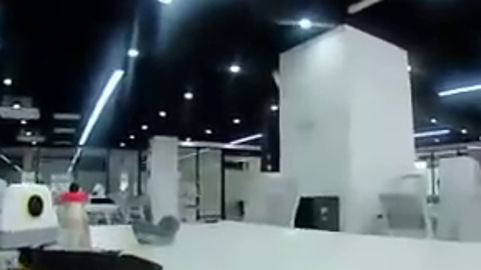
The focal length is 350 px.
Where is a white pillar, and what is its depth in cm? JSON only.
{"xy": [347, 124], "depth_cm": 309.4}
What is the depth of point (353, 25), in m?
3.35
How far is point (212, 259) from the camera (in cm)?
75.6
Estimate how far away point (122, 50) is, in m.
3.48
